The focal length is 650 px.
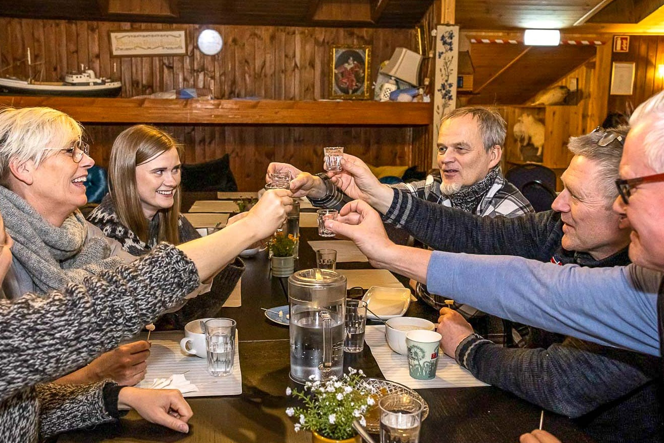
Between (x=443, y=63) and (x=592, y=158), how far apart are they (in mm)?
5232

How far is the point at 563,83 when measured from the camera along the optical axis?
966 centimetres

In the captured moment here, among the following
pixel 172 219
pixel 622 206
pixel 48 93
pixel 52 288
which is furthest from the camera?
pixel 48 93

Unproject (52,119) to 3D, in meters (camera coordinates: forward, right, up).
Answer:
(2.00, -0.86, 0.32)

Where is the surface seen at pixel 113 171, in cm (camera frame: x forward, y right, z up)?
(255, -86, 20)

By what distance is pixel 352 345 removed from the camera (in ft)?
5.64

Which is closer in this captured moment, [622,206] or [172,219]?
[622,206]

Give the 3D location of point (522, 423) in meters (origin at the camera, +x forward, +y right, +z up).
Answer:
(1.34, 0.39, -0.42)

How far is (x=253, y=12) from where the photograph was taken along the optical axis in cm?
723

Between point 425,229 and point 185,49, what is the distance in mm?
5973

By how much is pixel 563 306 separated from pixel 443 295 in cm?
26

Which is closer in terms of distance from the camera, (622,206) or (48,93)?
(622,206)

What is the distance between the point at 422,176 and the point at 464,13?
2.39 metres

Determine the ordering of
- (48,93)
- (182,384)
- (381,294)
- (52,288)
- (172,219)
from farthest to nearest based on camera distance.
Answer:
1. (48,93)
2. (172,219)
3. (381,294)
4. (52,288)
5. (182,384)

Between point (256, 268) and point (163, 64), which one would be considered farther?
point (163, 64)

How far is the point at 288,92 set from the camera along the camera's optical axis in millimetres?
7759

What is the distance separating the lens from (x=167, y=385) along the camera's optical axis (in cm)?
148

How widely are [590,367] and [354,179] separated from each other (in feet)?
3.63

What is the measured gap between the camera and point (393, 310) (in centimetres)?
203

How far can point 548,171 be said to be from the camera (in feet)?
15.6

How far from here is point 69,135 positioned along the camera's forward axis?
6.60 feet

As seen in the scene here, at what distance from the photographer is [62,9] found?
6974mm

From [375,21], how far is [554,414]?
22.0ft
